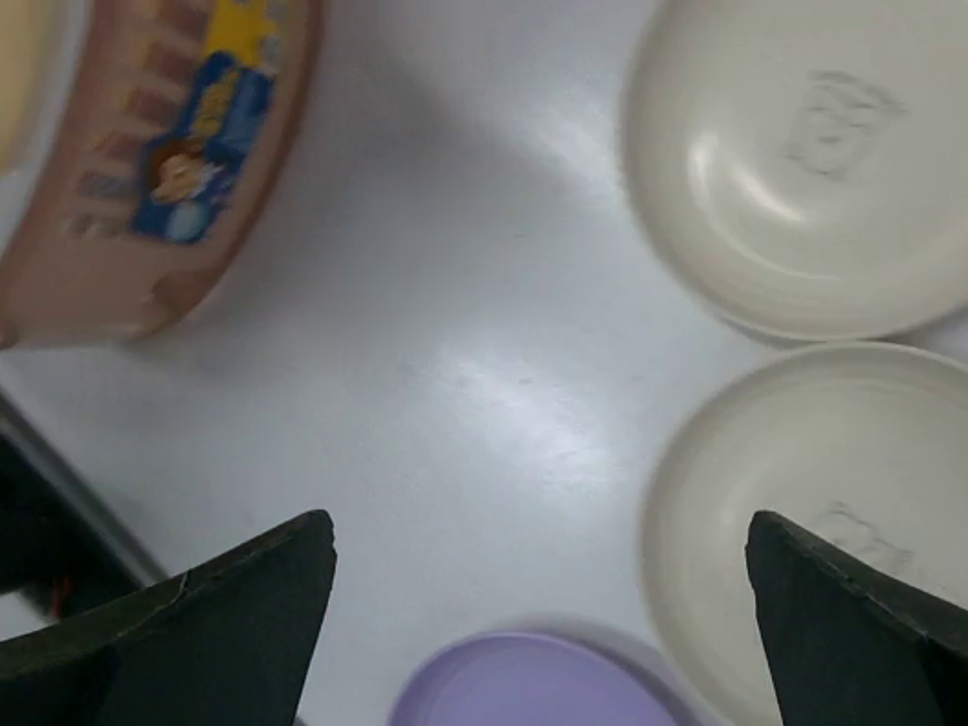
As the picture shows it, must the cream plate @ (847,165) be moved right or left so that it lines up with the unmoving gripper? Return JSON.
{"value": "left"}

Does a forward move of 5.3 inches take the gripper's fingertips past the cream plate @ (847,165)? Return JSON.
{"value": false}

